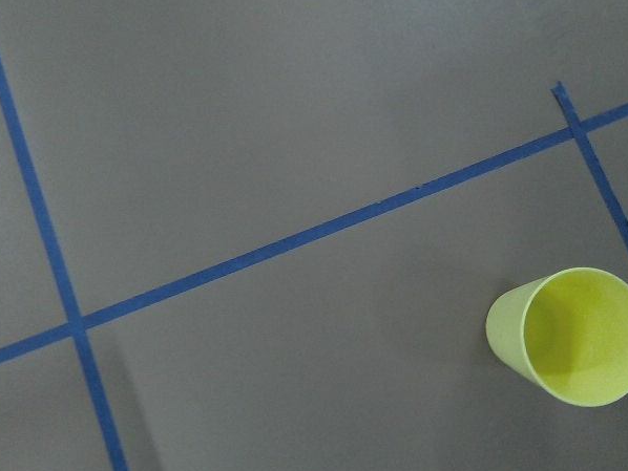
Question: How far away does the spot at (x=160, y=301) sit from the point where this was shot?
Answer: 35.3 cm

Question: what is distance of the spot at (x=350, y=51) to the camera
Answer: 38.2 cm

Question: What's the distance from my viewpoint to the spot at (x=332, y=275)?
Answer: 35.8 cm

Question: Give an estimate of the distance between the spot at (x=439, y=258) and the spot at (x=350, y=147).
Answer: 10.7 cm

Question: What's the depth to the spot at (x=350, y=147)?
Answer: 37.2 cm

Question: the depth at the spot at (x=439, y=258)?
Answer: 36.1 cm

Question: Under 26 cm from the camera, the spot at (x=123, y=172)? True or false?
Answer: False

